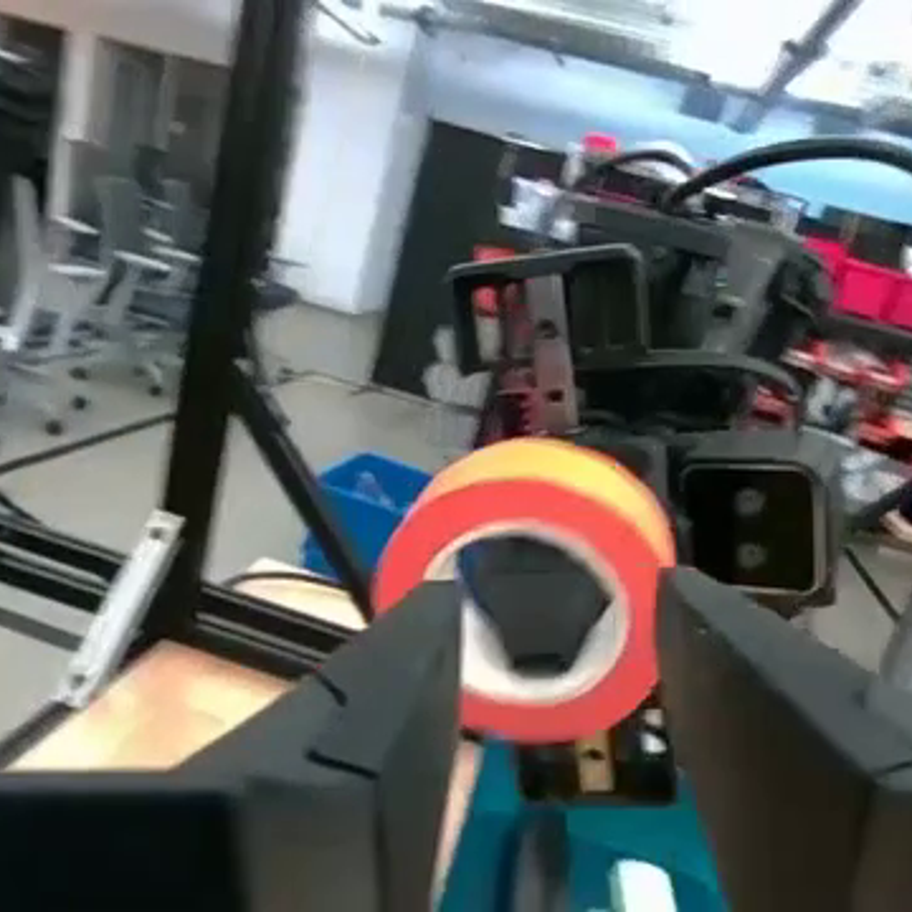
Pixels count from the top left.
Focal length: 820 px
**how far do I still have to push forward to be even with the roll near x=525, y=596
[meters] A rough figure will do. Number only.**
0.05

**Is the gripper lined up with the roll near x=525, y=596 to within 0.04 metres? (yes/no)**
yes

